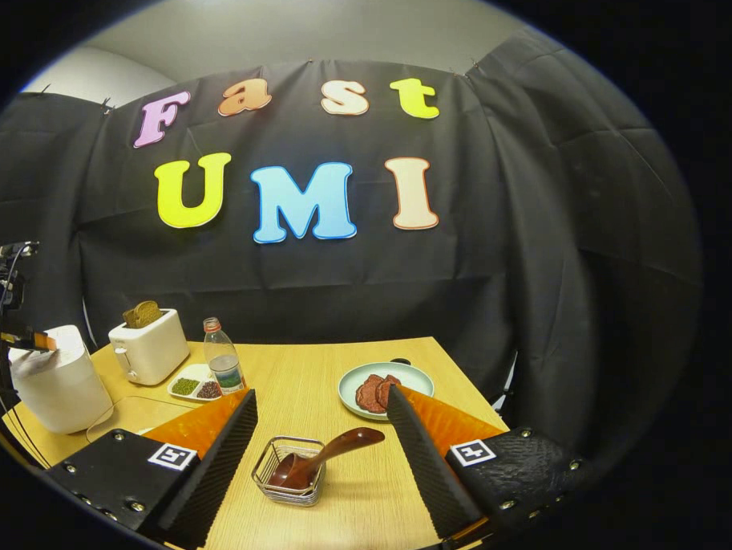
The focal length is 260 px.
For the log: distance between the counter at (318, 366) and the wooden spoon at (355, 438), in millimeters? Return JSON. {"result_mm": 434}
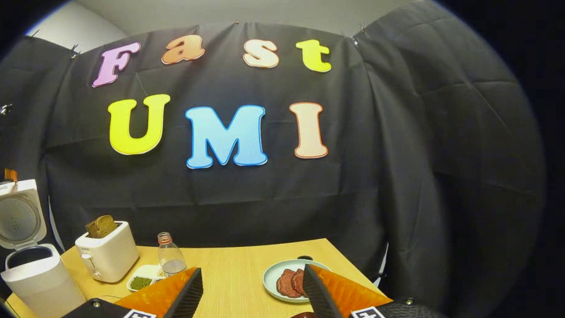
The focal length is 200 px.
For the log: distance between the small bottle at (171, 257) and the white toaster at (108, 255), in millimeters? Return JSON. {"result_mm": 235}
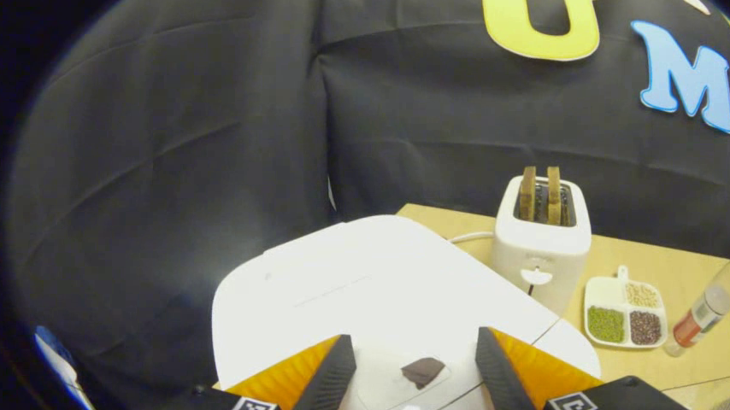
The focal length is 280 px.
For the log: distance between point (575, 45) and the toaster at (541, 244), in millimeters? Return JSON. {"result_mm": 581}
